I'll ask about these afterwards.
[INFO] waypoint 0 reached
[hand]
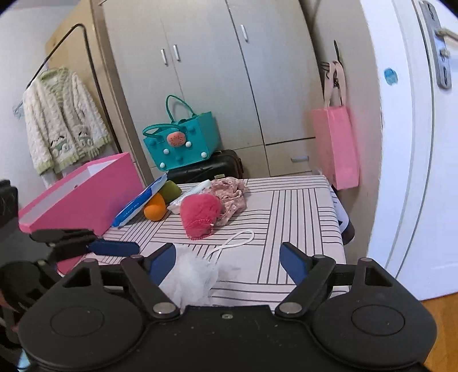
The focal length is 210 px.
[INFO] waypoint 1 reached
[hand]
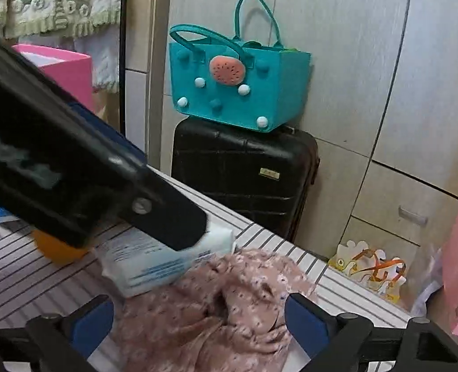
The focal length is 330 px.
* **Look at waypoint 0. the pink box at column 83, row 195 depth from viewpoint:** 0.331m
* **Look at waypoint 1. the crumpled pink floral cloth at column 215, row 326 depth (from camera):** 0.159m
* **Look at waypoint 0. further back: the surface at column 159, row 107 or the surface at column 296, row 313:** The surface at column 159, row 107
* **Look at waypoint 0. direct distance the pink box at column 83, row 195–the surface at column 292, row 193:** 0.377m
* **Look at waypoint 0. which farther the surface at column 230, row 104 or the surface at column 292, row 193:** The surface at column 230, row 104
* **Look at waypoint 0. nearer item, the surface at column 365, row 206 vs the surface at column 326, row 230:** The surface at column 326, row 230
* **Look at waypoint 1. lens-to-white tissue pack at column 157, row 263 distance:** 0.181m
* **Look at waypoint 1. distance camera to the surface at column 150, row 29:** 1.167m
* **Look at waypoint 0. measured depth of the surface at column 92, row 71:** 0.761m
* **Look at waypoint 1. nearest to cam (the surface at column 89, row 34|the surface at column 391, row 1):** The surface at column 391, row 1
